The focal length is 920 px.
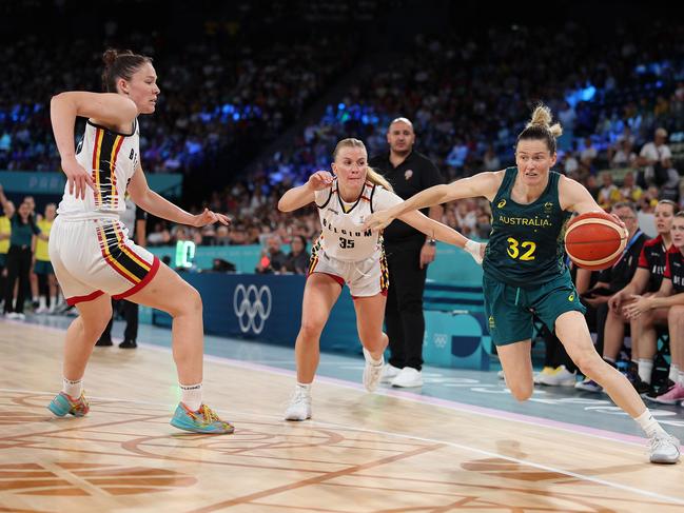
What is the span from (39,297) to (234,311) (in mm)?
5591

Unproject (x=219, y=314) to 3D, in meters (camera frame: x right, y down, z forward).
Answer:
(-1.84, 0.87, 13.86)

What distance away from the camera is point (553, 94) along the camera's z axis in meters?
22.3

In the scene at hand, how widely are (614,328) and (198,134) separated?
70.6ft

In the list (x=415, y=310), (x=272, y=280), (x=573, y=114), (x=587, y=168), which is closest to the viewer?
(x=415, y=310)

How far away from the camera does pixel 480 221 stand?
1388cm

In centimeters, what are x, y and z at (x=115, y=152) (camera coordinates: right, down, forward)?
(-125, -58, 509)

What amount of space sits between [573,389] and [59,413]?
479 centimetres

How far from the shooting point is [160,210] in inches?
228

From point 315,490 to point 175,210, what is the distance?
2.36 m

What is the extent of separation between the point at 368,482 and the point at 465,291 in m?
6.82

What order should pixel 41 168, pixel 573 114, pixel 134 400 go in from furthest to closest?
pixel 41 168 > pixel 573 114 > pixel 134 400

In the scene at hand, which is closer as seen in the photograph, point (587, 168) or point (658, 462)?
point (658, 462)

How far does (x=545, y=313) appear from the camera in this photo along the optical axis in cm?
530

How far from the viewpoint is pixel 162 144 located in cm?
2800

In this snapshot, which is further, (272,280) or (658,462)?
(272,280)

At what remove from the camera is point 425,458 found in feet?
15.9

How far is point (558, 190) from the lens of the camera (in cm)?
526

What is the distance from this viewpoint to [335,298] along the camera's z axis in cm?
654

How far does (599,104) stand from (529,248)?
15.7 metres

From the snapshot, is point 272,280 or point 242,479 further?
point 272,280

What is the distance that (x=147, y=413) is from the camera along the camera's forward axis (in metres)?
6.04

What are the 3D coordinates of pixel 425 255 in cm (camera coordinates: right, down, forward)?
(75, -1, 827)
